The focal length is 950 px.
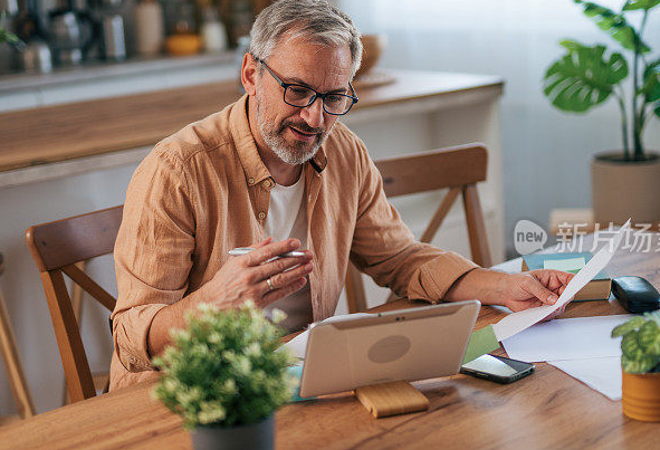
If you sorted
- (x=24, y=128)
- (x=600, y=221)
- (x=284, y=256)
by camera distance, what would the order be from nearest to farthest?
1. (x=284, y=256)
2. (x=24, y=128)
3. (x=600, y=221)

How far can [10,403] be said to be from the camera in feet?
8.43

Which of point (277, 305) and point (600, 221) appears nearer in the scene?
point (277, 305)

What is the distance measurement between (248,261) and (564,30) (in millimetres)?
2868

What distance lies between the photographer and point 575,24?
3.88 meters

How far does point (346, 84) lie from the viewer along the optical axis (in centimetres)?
163

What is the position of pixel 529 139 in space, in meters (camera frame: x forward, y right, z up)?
(4.10, 0.86, 0.37)

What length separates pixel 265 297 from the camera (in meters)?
1.43

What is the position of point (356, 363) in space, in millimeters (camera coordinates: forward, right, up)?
(1256, 35, -184)

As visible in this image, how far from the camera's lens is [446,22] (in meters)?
4.33

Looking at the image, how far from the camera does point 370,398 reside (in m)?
1.25

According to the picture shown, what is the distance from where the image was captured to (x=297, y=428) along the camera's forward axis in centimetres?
121

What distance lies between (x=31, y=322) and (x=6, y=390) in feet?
0.67

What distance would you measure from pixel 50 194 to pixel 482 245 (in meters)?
1.15

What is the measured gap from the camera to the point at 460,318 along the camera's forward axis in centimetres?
127

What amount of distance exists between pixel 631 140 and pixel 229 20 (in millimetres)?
2433

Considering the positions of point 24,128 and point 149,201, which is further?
point 24,128

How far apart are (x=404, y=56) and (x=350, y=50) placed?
2974 mm

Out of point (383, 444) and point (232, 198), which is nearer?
point (383, 444)

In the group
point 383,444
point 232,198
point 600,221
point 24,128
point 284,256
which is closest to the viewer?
point 383,444

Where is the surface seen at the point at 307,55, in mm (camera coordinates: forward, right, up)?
(1573, -37, 281)

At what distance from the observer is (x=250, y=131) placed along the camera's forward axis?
1.71m

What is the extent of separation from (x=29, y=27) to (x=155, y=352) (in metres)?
3.68
